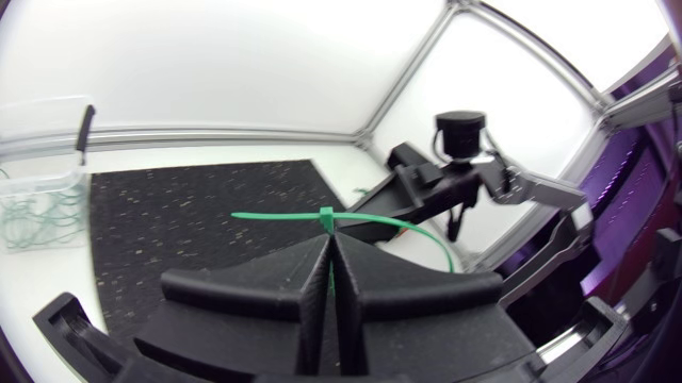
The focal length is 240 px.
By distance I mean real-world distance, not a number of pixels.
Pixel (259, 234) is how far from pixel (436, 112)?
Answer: 756 mm
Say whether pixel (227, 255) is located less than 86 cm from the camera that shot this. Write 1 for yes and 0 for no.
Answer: 1
